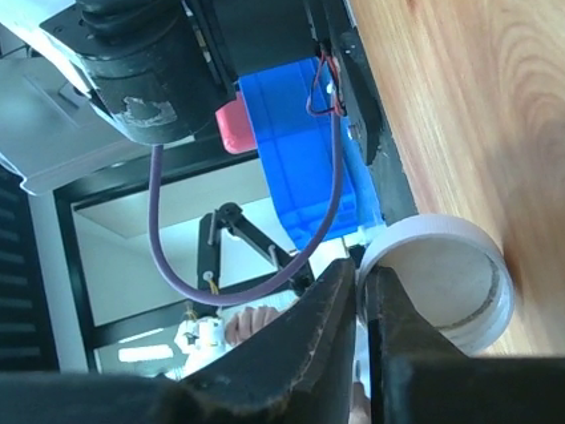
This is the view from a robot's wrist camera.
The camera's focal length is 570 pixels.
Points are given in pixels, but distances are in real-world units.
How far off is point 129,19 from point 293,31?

8.6 centimeters

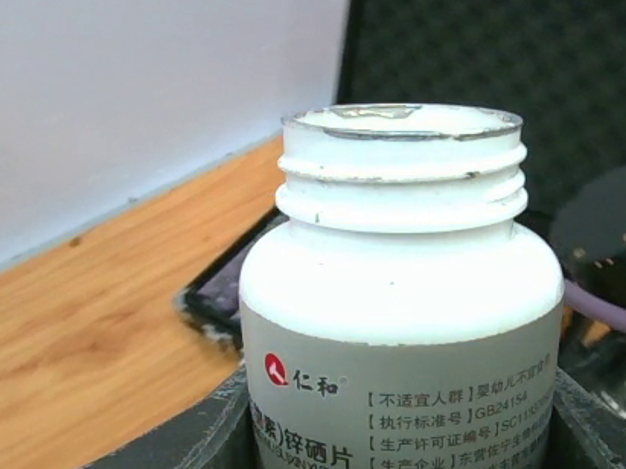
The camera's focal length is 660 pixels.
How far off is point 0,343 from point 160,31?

32.0 centimeters

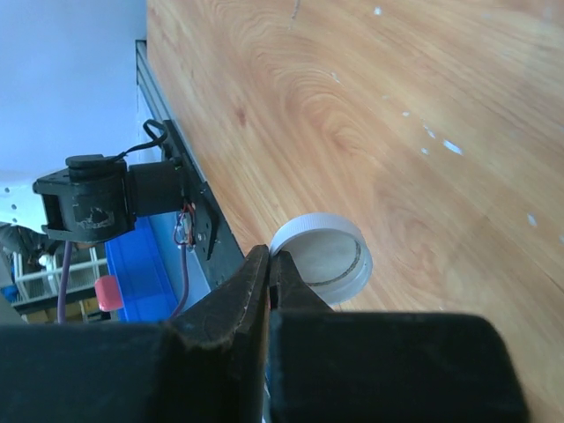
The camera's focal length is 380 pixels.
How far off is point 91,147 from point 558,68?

75.7 centimeters

